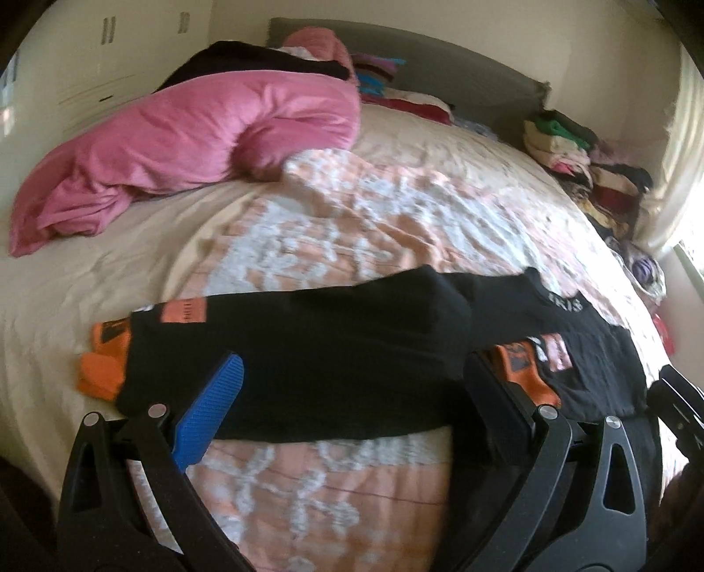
The range from the camera to the surface at column 516, row 377 is 0.208 m.
The distance from the camera to the surface at column 203, row 113 is 0.315 m.
Measured from the camera, the surface at column 186, row 329 is 0.194 m away.
